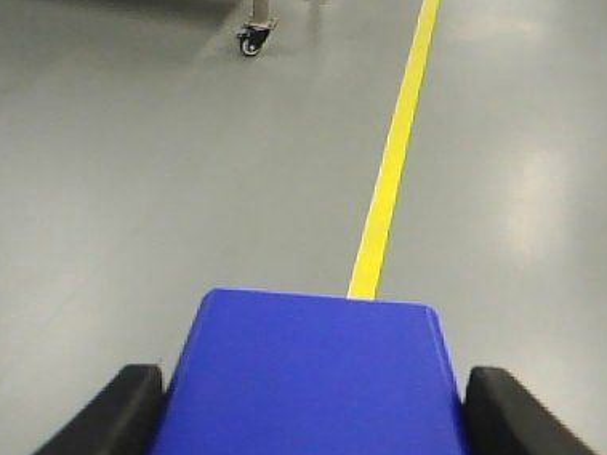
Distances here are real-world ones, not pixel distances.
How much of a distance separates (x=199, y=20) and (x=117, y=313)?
1359mm

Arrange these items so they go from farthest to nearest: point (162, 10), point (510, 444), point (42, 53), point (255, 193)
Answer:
point (162, 10), point (42, 53), point (255, 193), point (510, 444)

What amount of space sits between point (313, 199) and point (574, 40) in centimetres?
129.5

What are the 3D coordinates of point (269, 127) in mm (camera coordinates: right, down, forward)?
(-89, -266, 2108)

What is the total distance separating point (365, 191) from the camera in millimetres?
1897

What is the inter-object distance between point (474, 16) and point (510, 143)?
81.4 cm

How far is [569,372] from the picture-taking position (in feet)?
4.85

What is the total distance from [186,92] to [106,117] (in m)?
0.25

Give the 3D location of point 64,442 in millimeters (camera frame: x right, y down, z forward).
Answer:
(-30, 27, 102)

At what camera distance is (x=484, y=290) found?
5.385 feet

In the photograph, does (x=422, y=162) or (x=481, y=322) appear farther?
(x=422, y=162)

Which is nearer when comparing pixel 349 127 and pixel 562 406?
pixel 562 406

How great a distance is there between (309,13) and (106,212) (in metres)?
1.23

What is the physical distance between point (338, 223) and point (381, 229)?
0.324 feet

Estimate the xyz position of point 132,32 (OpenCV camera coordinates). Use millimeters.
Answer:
(-536, -610, 2502)

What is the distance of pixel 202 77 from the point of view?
2.30m

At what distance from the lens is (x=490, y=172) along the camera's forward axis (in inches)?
78.52

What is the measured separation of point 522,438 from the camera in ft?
0.33

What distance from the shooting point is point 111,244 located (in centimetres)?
169.7

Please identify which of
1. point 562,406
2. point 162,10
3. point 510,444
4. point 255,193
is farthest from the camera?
point 162,10

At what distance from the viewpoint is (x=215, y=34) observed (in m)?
2.52

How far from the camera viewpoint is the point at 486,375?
12.5cm

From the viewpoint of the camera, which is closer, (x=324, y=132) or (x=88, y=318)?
(x=88, y=318)
